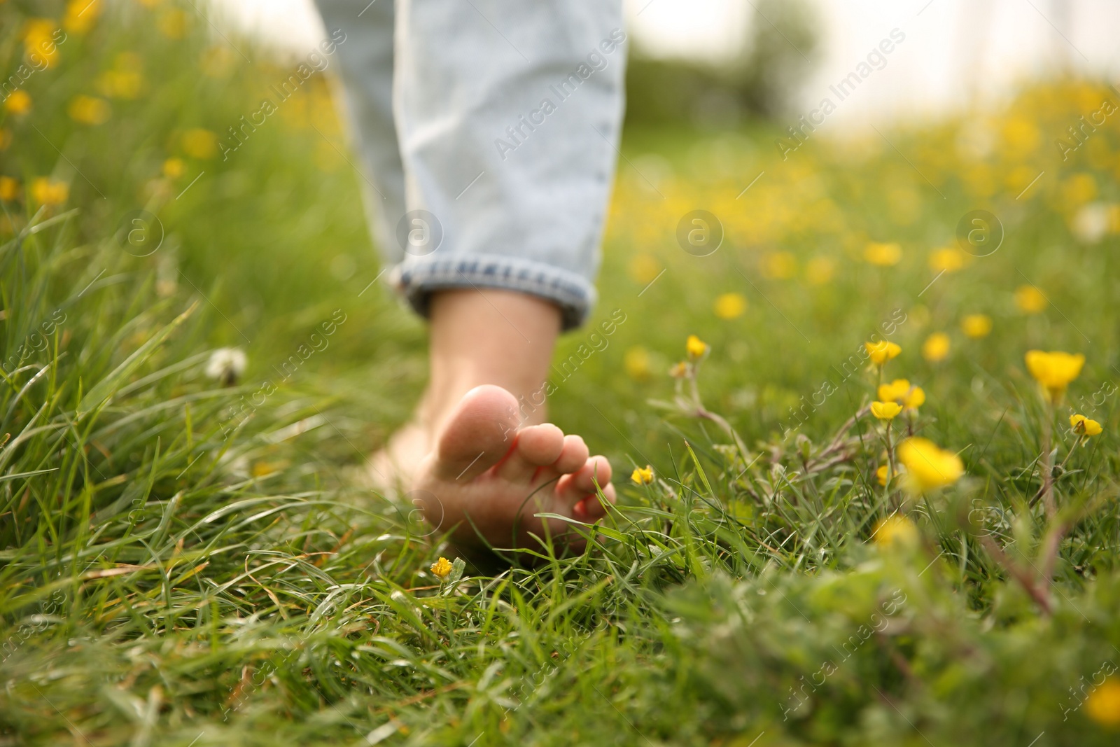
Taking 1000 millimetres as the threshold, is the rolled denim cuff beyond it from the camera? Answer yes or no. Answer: No.
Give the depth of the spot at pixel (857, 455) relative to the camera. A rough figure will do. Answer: 569 millimetres.
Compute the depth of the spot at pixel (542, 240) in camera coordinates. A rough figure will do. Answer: 634 millimetres.
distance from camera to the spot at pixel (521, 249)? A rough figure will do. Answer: 631 millimetres.
